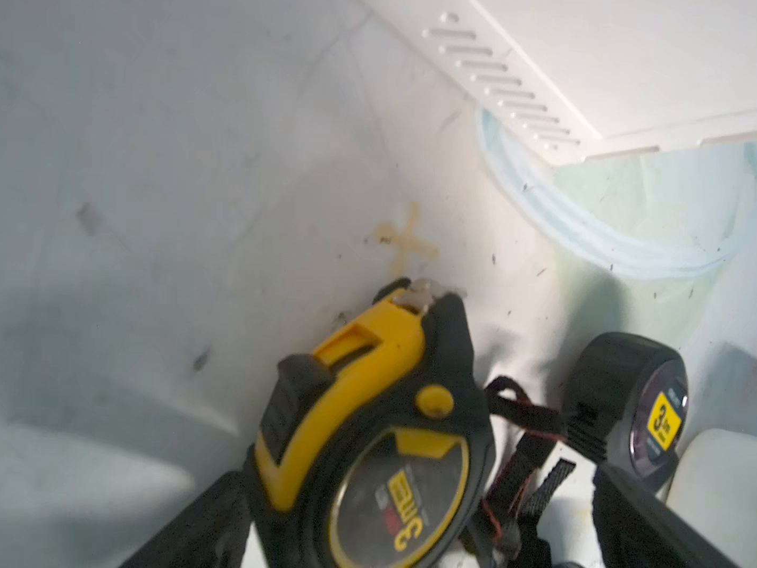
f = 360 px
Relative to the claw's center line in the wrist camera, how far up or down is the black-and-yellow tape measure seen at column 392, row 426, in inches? 1.1 in up
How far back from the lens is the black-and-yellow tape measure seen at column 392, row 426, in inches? about 2.9 in
